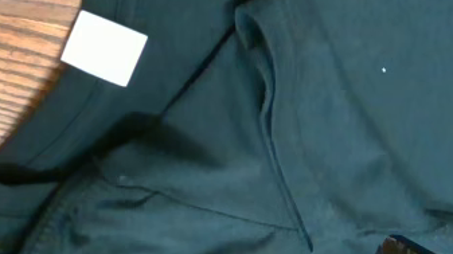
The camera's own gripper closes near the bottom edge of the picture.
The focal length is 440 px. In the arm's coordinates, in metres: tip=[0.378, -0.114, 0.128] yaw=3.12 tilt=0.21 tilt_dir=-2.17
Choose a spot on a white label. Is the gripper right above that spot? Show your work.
White label: pixel (104, 47)
Going straight down, the gripper lands at: (138, 88)
Gap right in the image ≈ -0.017 m
Gap up in the image ≈ 0.022 m
Image right, in the arm's axes = (cos(yaw), sin(yaw)) = (cos(3.12), sin(3.12)) = (-1.000, 0.022)
Image up, in the arm's axes = (-sin(yaw), cos(yaw)) = (-0.022, -1.000)
Move = gap right × image right + gap up × image up = -0.017 × (-1.000, 0.022) + 0.022 × (-0.022, -1.000) = (0.017, -0.022) m
Target = tip + move = (0.378, -0.114) + (0.017, -0.022) = (0.395, -0.136) m
Distance to move = √(0.017² + (-0.022)²) = 0.028 m
Lined up (within 0.02 m)? 0.028 ≥ 0.02, so no
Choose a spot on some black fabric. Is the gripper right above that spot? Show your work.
Black fabric: pixel (354, 106)
Going straight down, the gripper lands at: (138, 88)
Gap right in the image ≈ 0.117 m
Gap up in the image ≈ -0.012 m
Image right, in the arm's axes = (cos(yaw), sin(yaw)) = (cos(3.12), sin(3.12)) = (-1.000, 0.022)
Image up, in the arm's axes = (-sin(yaw), cos(yaw)) = (-0.022, -1.000)
Move = gap right × image right + gap up × image up = 0.117 × (-1.000, 0.022) + (-0.012) × (-0.022, -1.000) = (-0.117, 0.015) m
Target = tip + move = (0.378, -0.114) + (-0.117, 0.015) = (0.261, -0.099) m
Distance to move = √((-0.117)² + 0.015²) = 0.118 m
Lined up (within 0.02 m)? 0.118 ≥ 0.02, so no
